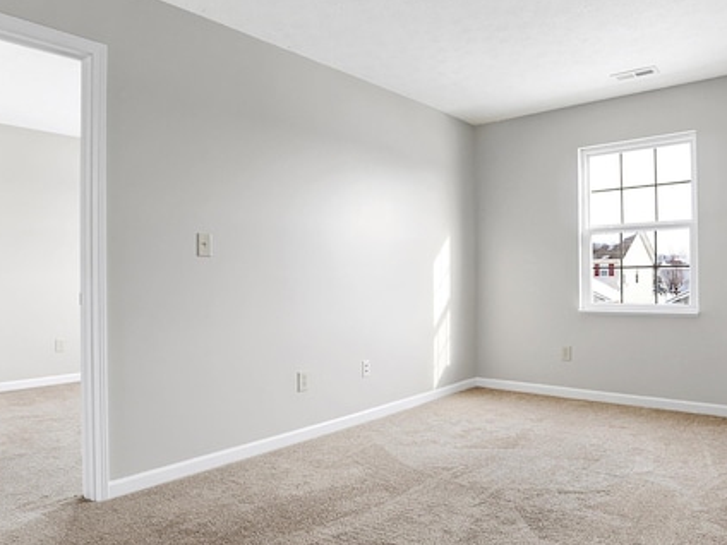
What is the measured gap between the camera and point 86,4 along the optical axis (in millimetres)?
2834

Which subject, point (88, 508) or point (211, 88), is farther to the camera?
point (211, 88)

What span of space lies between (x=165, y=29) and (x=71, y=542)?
246 cm

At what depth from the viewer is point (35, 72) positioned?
4.58m

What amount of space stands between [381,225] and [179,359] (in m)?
1.95

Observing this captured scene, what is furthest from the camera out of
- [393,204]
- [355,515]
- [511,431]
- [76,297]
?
[76,297]

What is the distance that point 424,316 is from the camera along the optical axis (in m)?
4.98

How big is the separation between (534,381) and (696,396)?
1.32 metres

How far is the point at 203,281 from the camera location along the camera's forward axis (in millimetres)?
3290

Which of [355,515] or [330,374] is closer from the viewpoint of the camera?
[355,515]

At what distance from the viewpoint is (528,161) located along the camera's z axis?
5.29 metres

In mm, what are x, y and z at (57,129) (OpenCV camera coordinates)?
(-3111, -1459, 6156)

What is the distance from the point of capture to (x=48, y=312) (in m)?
6.19

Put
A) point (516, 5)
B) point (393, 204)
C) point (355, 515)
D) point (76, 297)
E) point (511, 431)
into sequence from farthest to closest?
point (76, 297) > point (393, 204) > point (511, 431) > point (516, 5) > point (355, 515)

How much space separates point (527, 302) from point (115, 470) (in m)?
3.64

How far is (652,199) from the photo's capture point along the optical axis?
4.70m

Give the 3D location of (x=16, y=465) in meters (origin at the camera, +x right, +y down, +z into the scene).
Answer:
(-1.95, 1.09, 3.41)

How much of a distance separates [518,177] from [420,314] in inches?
62.6

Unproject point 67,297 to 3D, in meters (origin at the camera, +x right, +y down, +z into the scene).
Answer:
(-3.10, 0.26, 6.34)

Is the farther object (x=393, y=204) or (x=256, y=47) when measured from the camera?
(x=393, y=204)

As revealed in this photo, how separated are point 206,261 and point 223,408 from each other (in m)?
0.84

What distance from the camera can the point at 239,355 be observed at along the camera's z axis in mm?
3478

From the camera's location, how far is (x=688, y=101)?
173 inches
